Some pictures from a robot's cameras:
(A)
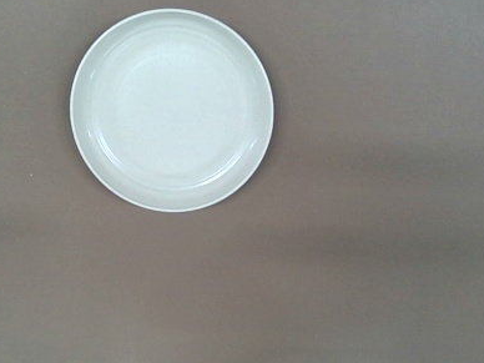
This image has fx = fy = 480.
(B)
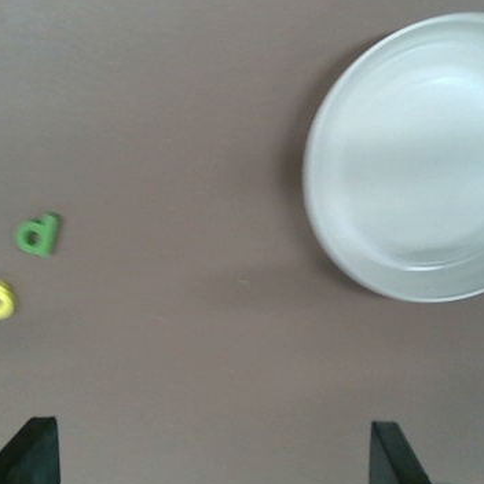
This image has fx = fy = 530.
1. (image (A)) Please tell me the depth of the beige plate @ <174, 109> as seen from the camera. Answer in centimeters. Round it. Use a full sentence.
The camera is separated from the beige plate @ <174, 109> by 49 centimetres.
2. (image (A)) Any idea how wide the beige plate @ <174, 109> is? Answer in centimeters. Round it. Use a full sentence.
To fit around the beige plate @ <174, 109>, the fingers should spread 20 centimetres.
